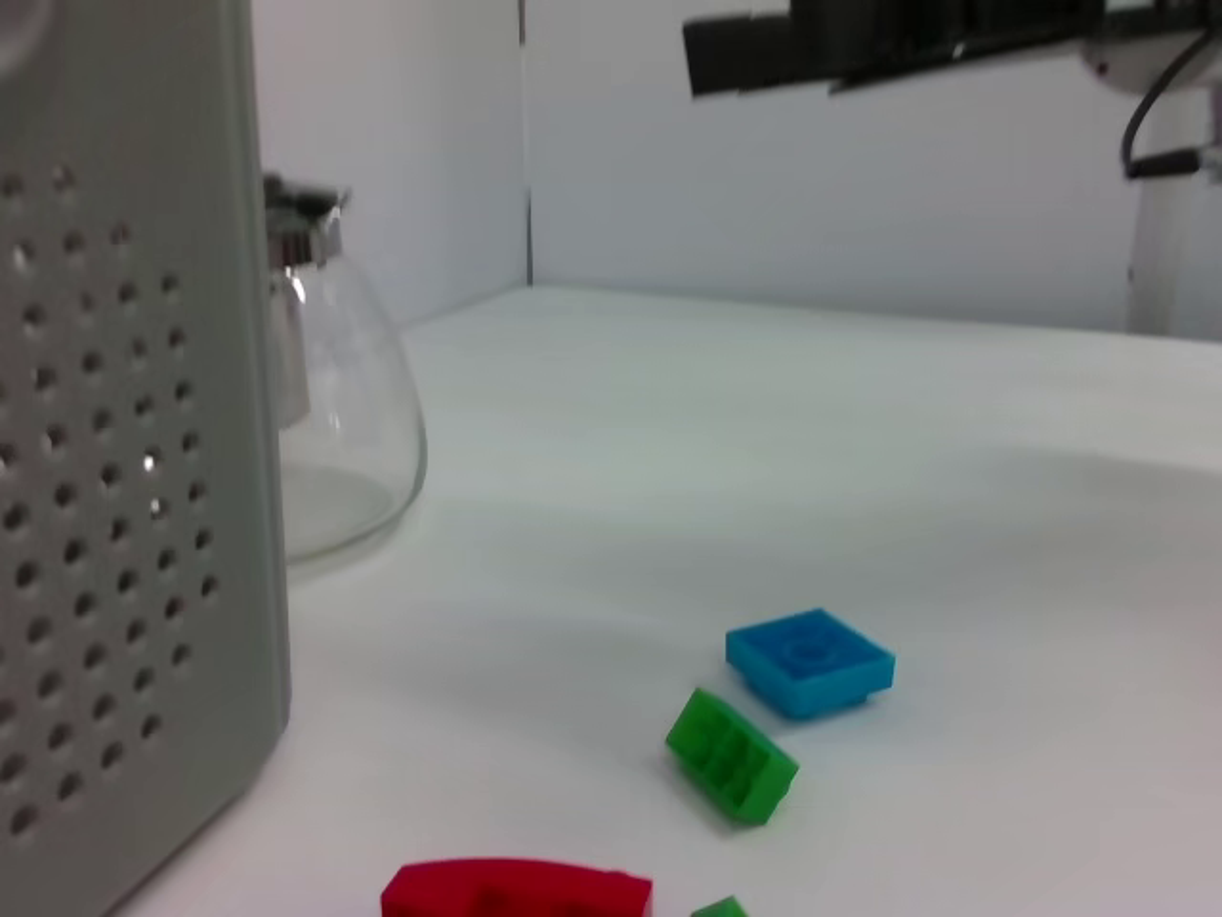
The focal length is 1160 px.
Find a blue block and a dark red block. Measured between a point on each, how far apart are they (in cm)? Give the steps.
Blue block: at (808, 663), depth ≈ 29.9 cm
Dark red block: at (461, 887), depth ≈ 21.7 cm
Difference in the image plane ≈ 8.4 cm
Depth difference = 29.9 - 21.7 = 8.2 cm
Straight-line distance = √(difference in the image plane² + depth difference²) = √(8.4² + 8.2²) = 11.7 cm
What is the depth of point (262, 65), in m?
0.57
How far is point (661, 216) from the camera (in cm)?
79.2
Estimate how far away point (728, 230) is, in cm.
77.8
